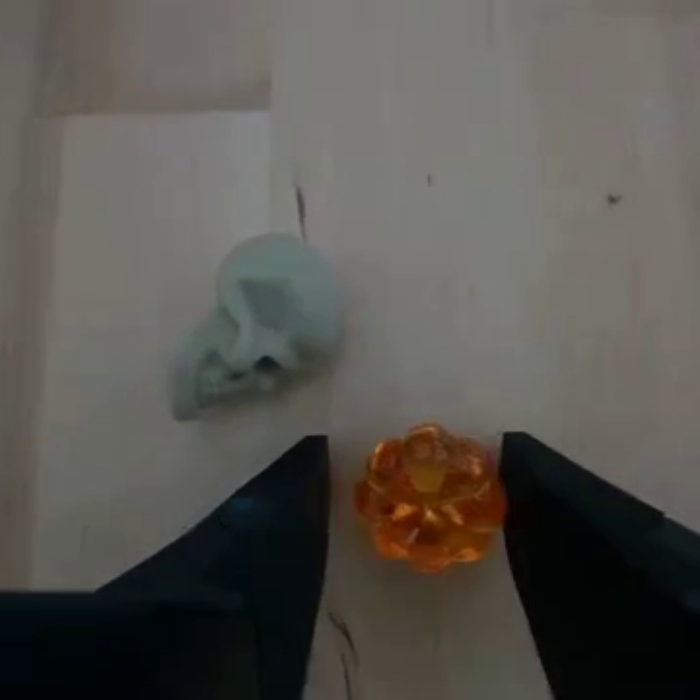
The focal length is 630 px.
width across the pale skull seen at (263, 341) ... 2.7 centimeters
